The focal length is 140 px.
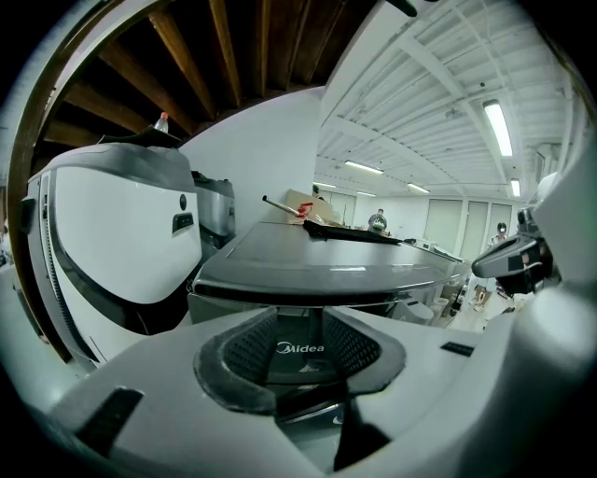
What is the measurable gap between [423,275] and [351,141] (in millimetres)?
3210

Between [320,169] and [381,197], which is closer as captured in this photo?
[320,169]

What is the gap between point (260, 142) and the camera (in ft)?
4.140

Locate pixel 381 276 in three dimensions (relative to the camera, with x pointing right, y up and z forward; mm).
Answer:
(104, -48, 160)

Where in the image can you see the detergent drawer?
(301, 359)

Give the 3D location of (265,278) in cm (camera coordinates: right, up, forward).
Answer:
(-3.3, -3.9, 13.2)

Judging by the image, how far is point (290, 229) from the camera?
19.40 inches

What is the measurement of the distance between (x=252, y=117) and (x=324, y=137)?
6.157ft

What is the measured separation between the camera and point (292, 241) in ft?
1.013

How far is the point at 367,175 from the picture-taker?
12.966ft

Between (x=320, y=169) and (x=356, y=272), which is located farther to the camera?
(x=320, y=169)

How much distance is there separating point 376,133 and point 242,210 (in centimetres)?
267.0

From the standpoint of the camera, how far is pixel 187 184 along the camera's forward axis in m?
0.397

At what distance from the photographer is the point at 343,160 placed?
135.68 inches

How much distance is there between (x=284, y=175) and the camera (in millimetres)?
1429

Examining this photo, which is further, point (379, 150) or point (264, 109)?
point (379, 150)

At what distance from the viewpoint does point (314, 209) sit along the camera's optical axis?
147.0cm

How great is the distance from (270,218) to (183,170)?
1134 millimetres
